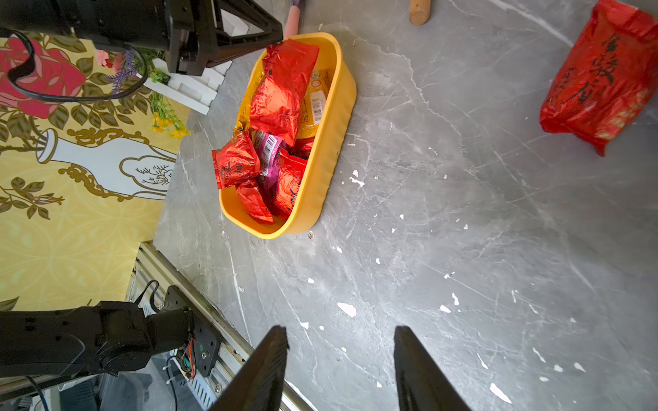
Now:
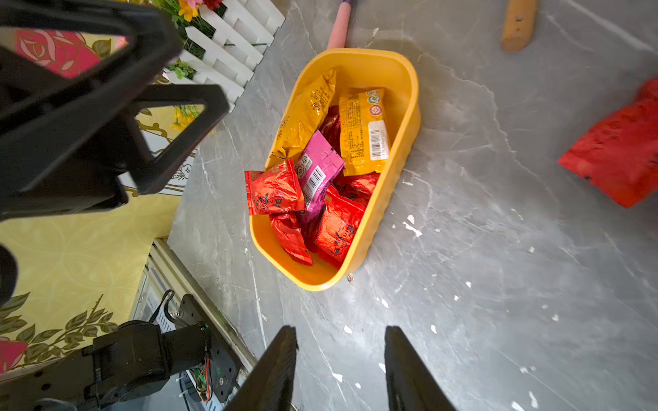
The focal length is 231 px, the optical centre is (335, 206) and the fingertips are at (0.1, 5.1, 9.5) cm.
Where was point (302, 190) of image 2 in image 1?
[259, 157]
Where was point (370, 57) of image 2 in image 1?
[307, 39]
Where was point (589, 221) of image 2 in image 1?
[483, 144]
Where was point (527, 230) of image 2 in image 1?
[441, 162]
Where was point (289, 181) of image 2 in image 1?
[246, 149]
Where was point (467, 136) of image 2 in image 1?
[393, 97]
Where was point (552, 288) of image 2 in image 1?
[462, 204]
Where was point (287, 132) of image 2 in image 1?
[243, 108]
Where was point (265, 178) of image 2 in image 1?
[226, 149]
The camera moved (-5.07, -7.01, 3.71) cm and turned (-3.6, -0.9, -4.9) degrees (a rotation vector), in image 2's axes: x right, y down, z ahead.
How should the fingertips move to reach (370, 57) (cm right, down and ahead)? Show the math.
In image 1: (307, 39)
Lens distortion: small
Corrected for the turn = (307, 39) rotated by (3.6, 0.9, 4.9) degrees = (325, 14)
Disparity in x = 325 - 370 = -45 px
Pixels from centre = 325 - 335 = -10 px
Depth = (focal length · move right - pixels from centre · move ahead) / disparity = (231 · (-5.07) - (-10) · 3.71) / (-45) = (-1171.17 - (-37.1)) / (-45) = -1134.07 / (-45) = 25.2 cm
Right of the camera ≈ 3.8 cm
Down from the camera ≈ -15.3 cm
Offset = (right, down, depth) - fingertips = (3.8, -15.3, 25.2) - (0.1, 5.1, 9.5) = (3.7, -20.4, 15.7) cm
If I closed now, would that point be between the fingertips? no
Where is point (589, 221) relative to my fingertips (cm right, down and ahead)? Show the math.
In image 1: (483, 144)
Lens distortion: small
Corrected for the turn = (483, 144) rotated by (3.6, 0.9, 4.9) degrees = (496, 141)
Disparity in x = 496 - 589 = -93 px
Pixels from centre = 496 - 335 = 161 px
Depth = (focal length · move right - pixels from centre · move ahead) / disparity = (231 · (-5.07) - 161 · 3.71) / (-93) = (-1171.17 - 597.31) / (-93) = -1768.48 / (-93) = 19.0 cm
Right of the camera ≈ 21.0 cm
Down from the camera ≈ 1.1 cm
Offset = (right, down, depth) - fingertips = (21.0, 1.1, 19.0) - (0.1, 5.1, 9.5) = (20.9, -4.0, 9.5) cm
If I closed now, would that point be between the fingertips? no
